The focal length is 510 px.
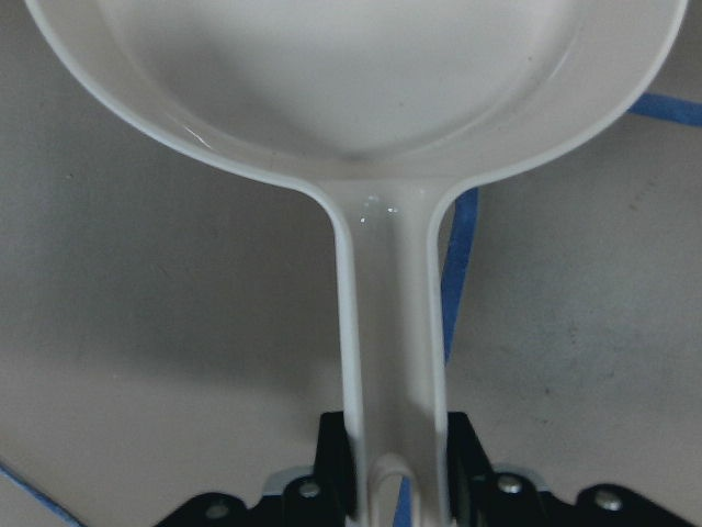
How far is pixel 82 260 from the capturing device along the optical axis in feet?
0.690

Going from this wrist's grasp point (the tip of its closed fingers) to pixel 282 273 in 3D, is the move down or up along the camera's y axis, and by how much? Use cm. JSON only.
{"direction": "up", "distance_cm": 5.4}

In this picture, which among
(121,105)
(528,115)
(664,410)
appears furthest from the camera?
(664,410)

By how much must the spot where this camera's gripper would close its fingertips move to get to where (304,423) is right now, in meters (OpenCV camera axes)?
(-0.034, 0.012, 0.064)

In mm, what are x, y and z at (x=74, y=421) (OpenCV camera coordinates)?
(-120, 67, 218)

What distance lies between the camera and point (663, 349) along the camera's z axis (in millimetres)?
231

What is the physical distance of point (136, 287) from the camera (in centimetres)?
21.3

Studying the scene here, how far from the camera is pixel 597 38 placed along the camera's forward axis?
184 mm

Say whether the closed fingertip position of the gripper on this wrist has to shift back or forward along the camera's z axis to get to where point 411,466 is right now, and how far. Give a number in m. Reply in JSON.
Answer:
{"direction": "back", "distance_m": 0.019}

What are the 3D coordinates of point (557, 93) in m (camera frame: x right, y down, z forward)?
(0.074, -0.062, 0.185)

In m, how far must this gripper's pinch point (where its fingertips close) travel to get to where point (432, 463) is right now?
0.024

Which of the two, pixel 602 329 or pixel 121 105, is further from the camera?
pixel 602 329

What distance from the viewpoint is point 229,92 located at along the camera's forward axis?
0.192 meters

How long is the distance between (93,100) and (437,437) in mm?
182

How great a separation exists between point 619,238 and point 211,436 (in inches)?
7.83

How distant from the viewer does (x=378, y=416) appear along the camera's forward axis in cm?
14.2

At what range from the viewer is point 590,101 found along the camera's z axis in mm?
170

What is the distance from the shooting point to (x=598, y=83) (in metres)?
0.173

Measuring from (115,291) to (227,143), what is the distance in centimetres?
8.0

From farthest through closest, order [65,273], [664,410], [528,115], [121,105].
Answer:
[664,410]
[65,273]
[528,115]
[121,105]

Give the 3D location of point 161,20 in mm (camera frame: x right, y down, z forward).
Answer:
(-70, -89, 185)

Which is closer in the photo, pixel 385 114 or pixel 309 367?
pixel 385 114

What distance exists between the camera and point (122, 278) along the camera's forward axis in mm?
212

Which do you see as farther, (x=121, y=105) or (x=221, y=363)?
(x=221, y=363)

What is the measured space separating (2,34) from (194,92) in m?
0.084

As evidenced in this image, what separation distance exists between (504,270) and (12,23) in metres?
0.222

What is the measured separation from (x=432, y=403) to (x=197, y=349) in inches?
4.63
